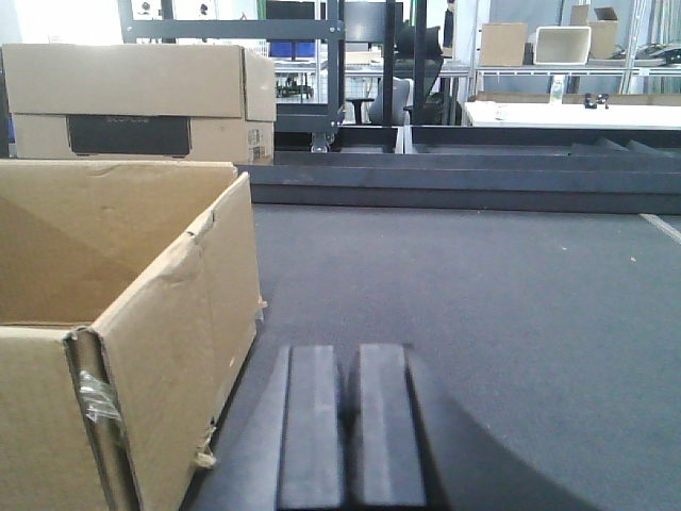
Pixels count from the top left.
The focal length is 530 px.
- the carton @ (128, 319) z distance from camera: 28.7 centimetres
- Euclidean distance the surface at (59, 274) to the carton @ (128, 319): 36.7 centimetres
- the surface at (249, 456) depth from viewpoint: 7.8 centimetres
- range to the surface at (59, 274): 59.6 centimetres
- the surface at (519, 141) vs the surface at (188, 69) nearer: the surface at (188, 69)
